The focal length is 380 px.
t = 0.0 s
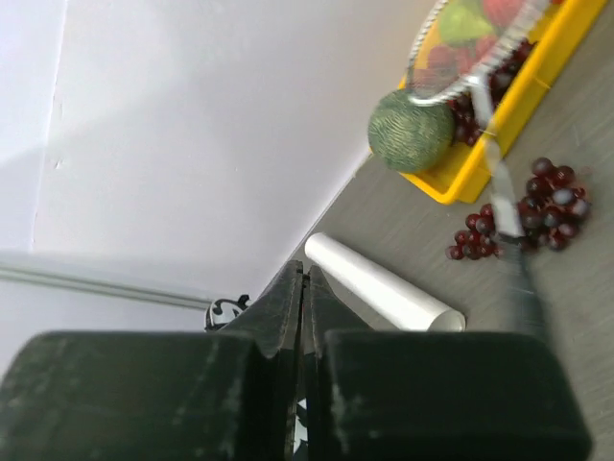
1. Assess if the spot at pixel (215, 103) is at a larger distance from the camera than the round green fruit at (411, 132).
yes
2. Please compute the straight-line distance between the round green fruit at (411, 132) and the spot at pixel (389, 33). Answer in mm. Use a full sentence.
The direct distance between the round green fruit at (411, 132) and the spot at pixel (389, 33) works out to 269 millimeters.
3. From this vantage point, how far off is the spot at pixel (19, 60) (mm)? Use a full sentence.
The spot at pixel (19, 60) appears at a camera distance of 587 millimeters.
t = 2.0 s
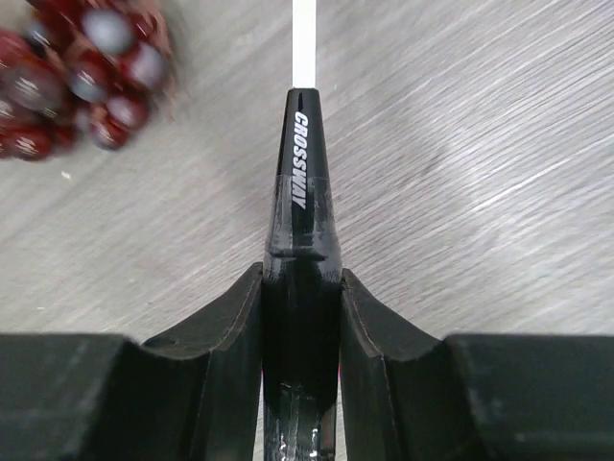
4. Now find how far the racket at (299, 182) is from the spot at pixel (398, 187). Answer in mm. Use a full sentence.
Measured point to point, the spot at pixel (398, 187) and the racket at (299, 182) are 101 millimeters apart.
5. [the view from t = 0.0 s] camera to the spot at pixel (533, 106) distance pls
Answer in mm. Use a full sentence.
Measured from the camera, the spot at pixel (533, 106) is 469 millimeters away.
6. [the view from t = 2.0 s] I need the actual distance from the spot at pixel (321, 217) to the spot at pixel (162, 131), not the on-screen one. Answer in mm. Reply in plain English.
Straight-line distance, the spot at pixel (321, 217) to the spot at pixel (162, 131): 138 millimeters.
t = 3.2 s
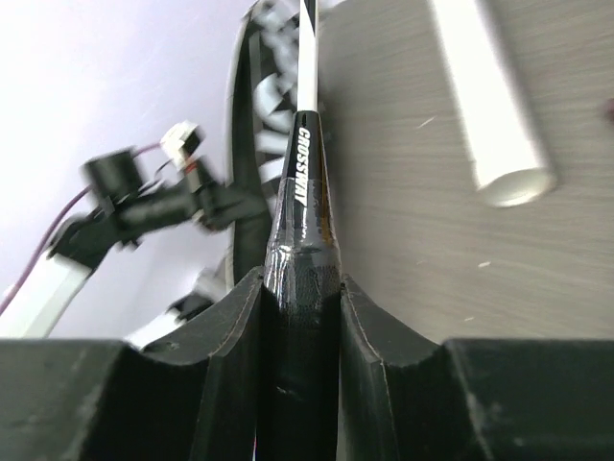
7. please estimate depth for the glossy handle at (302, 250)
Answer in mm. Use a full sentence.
The scene depth at the glossy handle at (302, 250) is 120 millimeters.
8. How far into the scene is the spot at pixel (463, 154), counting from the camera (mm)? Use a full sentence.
The spot at pixel (463, 154) lies at roughly 471 millimeters from the camera.
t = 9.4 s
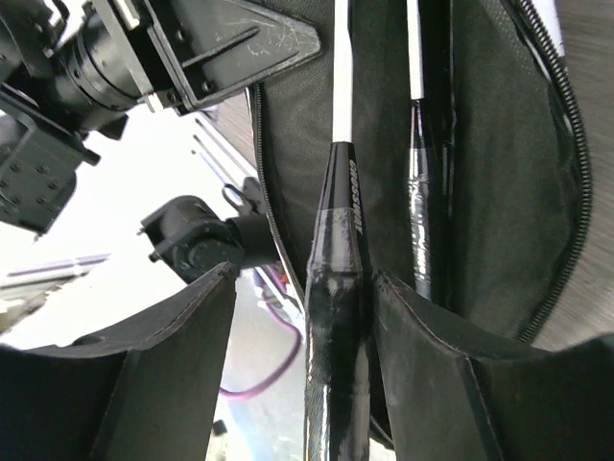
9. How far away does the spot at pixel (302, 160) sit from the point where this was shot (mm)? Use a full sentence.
The estimated depth of the spot at pixel (302, 160) from the camera is 222 millimeters.
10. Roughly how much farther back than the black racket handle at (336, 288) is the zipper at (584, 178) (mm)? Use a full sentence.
Relative to the black racket handle at (336, 288), the zipper at (584, 178) is further back by 35 millimeters.
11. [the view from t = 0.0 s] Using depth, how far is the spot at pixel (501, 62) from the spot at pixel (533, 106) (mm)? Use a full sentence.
The distance of the spot at pixel (501, 62) from the spot at pixel (533, 106) is about 68 millimeters.
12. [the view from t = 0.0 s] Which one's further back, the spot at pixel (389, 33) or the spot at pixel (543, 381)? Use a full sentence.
Of the spot at pixel (389, 33) and the spot at pixel (543, 381), the more remote from the camera is the spot at pixel (389, 33).
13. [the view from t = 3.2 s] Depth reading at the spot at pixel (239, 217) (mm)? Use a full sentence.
From the lens, the spot at pixel (239, 217) is about 527 millimeters away.
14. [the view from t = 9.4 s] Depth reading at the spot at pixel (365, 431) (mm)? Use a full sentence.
The depth of the spot at pixel (365, 431) is 136 millimeters.
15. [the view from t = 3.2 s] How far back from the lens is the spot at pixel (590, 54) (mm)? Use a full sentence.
The distance from the camera to the spot at pixel (590, 54) is 396 millimeters.
